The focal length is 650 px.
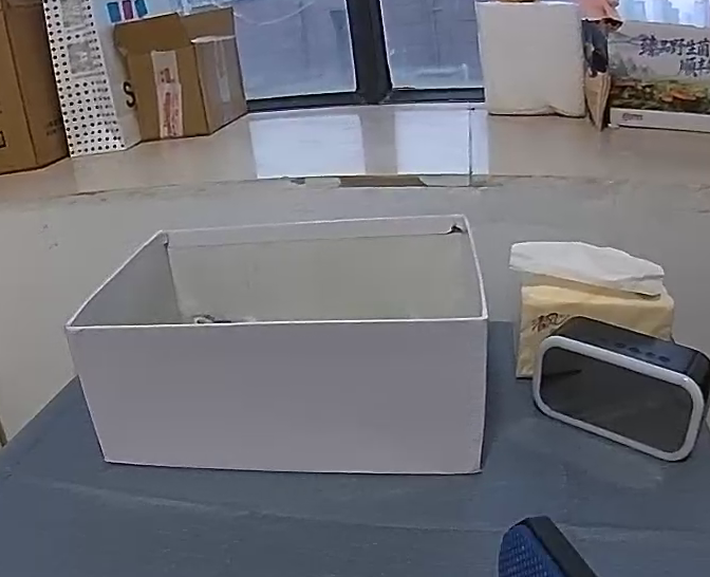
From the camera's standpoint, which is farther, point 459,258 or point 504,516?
point 459,258

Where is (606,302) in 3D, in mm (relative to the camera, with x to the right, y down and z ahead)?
(204, 8, 495)

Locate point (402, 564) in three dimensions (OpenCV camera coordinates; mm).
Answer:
(33, 162, 361)

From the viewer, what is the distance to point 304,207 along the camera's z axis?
27.92 inches

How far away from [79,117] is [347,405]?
80.9cm

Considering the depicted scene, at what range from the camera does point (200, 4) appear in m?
1.19

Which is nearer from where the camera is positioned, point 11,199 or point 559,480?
point 559,480

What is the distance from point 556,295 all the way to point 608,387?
0.09 m

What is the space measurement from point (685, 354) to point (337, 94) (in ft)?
3.05

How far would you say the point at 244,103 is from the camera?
3.972 ft

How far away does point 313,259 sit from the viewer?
595 mm

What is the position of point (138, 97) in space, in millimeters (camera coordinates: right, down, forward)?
(-351, -327, 1016)

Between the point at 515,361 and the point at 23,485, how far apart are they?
1.363ft

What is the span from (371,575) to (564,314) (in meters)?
0.26

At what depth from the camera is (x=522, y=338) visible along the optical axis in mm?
523

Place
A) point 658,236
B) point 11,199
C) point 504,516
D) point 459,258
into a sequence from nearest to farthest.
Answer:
point 504,516 < point 459,258 < point 658,236 < point 11,199

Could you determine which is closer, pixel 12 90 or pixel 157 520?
pixel 157 520

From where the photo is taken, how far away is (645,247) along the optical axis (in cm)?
65.3

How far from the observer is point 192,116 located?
1020 millimetres

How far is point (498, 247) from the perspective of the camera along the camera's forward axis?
686 millimetres

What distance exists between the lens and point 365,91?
3.947 ft

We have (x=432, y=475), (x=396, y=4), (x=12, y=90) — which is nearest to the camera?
(x=432, y=475)

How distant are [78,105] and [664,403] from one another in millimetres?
950
